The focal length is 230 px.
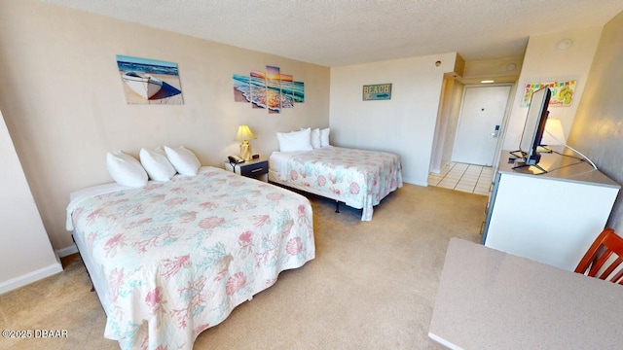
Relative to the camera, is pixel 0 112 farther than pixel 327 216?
No

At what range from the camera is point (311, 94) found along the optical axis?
4.65 meters

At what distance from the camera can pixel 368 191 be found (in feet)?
9.45

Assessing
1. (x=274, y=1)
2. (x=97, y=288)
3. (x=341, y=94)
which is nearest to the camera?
(x=97, y=288)

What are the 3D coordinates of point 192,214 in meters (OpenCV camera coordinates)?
(-0.88, 0.29, 1.70)

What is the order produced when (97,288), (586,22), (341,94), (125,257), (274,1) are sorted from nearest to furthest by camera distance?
1. (125,257)
2. (97,288)
3. (274,1)
4. (586,22)
5. (341,94)

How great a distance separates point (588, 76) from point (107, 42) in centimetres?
516

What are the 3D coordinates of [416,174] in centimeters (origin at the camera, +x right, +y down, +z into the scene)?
(196, -1, 432)

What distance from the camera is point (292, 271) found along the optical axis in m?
2.07

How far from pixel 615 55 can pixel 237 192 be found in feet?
11.8

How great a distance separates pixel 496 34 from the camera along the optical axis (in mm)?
2771

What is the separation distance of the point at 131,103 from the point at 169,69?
59 cm

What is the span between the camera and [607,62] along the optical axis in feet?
7.16

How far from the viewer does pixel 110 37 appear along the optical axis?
90.0 inches

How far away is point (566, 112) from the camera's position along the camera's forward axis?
2809mm

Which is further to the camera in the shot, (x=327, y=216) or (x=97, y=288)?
(x=327, y=216)

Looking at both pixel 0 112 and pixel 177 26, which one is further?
pixel 177 26

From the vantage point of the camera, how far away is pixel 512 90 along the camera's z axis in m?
4.66

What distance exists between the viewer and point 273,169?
393cm

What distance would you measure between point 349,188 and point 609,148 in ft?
7.24

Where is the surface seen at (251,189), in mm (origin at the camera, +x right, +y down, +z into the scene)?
(-568, 134, 2189)

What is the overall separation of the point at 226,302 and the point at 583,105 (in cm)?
405

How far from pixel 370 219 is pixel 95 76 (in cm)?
333
